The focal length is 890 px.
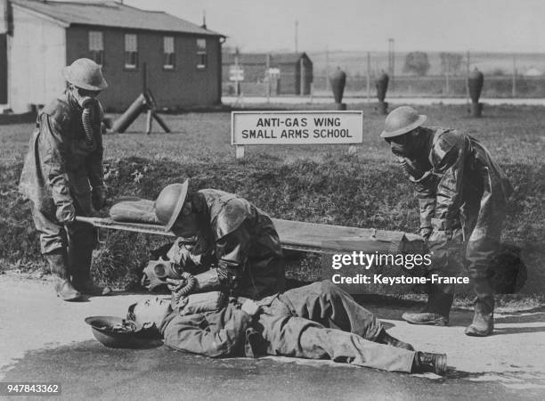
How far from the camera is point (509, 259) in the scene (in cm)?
823

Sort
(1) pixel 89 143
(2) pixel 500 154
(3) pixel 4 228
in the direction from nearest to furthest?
(1) pixel 89 143
(3) pixel 4 228
(2) pixel 500 154

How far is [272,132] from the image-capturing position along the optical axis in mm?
11438

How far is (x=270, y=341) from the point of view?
6016 millimetres

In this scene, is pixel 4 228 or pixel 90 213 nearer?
pixel 90 213

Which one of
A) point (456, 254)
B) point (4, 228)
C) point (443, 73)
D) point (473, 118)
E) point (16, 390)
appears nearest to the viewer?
point (16, 390)

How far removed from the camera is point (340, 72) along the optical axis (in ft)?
77.2

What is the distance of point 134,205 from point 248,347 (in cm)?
246

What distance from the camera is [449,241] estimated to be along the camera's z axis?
6668 millimetres

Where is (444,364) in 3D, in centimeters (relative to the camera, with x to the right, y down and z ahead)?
(108, 103, 557)

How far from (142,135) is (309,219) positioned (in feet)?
30.1

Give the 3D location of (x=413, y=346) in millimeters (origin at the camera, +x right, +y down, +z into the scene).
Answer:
(1022, 1054, 6461)

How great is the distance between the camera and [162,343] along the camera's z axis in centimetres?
641

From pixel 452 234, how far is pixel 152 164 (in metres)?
5.15

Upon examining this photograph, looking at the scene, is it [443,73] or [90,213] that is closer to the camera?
[90,213]

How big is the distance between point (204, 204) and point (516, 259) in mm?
3492

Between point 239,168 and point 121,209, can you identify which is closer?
point 121,209

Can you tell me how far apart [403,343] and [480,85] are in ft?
58.8

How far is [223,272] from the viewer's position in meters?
6.27

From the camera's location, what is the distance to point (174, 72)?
31.9 m

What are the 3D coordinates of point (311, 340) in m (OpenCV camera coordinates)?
(0.26, 0.93, 5.90)

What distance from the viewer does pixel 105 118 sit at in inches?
818

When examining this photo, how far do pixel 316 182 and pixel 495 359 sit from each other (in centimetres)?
473
